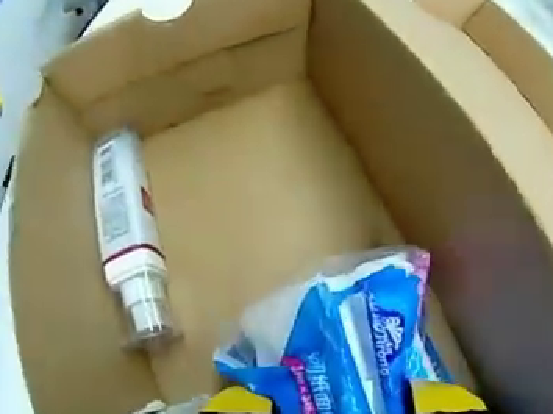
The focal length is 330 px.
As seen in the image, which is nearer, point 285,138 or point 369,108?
point 369,108

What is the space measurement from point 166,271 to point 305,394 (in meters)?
0.10

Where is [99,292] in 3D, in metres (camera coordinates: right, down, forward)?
(-0.084, 0.036, 0.134)

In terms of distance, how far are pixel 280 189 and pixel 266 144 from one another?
0.03 m

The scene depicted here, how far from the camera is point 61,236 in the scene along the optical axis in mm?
122

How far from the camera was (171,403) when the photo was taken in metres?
0.14

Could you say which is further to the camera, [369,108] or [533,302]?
[369,108]

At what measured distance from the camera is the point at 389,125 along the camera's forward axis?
13.3 centimetres

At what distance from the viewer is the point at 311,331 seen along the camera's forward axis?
0.09 metres

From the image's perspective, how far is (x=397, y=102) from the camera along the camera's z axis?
12.0cm

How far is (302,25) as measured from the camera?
173 millimetres

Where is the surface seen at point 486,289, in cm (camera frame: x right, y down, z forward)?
(7.6, 3.0, 9.9)

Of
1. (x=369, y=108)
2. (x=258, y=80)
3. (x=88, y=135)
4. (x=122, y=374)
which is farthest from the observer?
(x=258, y=80)

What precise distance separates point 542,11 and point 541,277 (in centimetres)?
45.3

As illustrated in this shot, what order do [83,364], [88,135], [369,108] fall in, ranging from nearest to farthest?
[83,364] → [369,108] → [88,135]

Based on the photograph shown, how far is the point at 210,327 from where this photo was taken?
0.497 ft

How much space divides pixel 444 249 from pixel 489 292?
2.8 centimetres

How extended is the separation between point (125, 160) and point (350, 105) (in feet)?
0.41

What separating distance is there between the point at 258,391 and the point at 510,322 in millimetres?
89

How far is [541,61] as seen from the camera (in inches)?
6.28

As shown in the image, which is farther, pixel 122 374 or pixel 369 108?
pixel 369 108

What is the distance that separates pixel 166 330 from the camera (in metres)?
0.14

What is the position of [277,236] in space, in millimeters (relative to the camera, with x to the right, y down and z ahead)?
(0, 15, 168)
